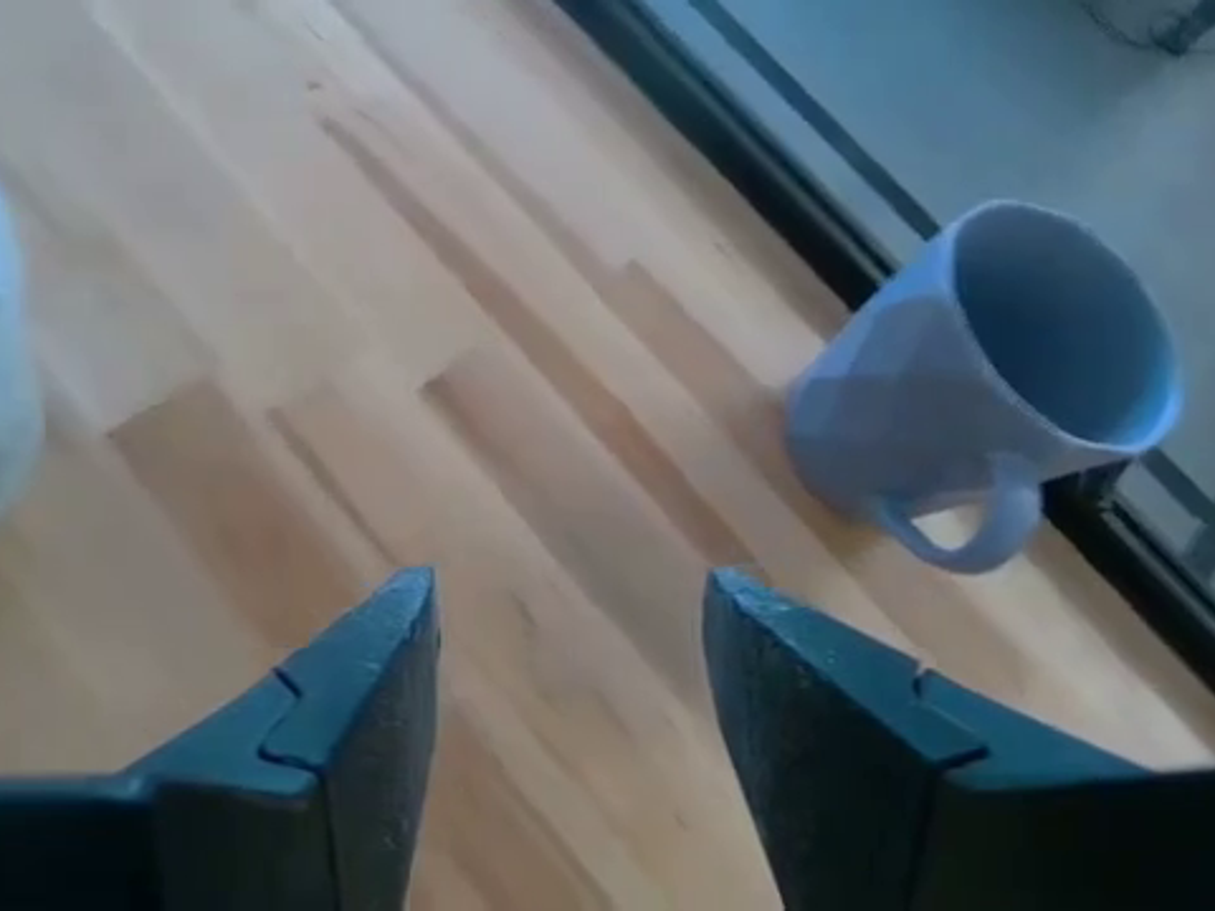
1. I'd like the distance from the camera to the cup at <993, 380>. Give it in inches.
9.0 in.
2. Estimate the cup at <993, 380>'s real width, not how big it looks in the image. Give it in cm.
7.7 cm.
